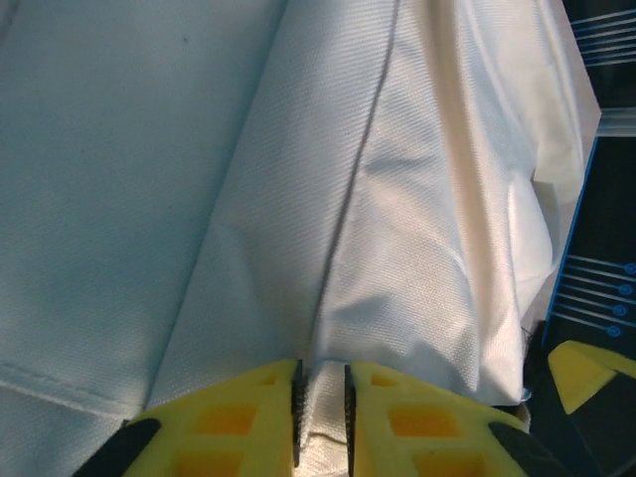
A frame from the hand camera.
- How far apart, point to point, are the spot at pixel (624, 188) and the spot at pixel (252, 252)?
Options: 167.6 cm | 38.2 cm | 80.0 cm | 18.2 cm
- 80.0 cm
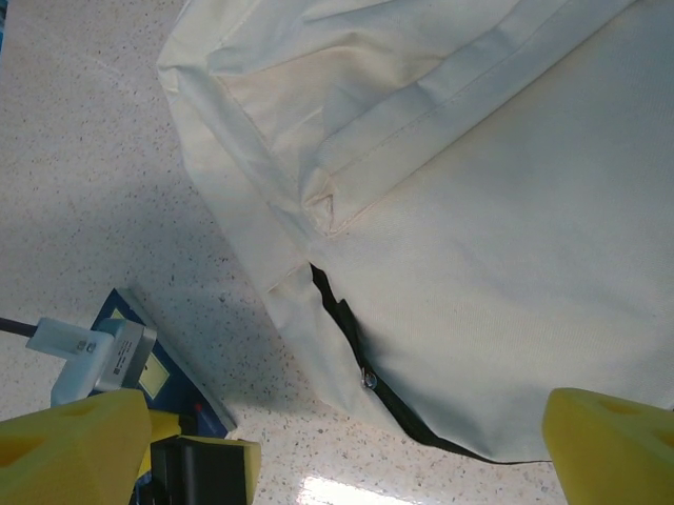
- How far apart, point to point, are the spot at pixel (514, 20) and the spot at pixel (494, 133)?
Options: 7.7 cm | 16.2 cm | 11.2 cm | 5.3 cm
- 5.3 cm
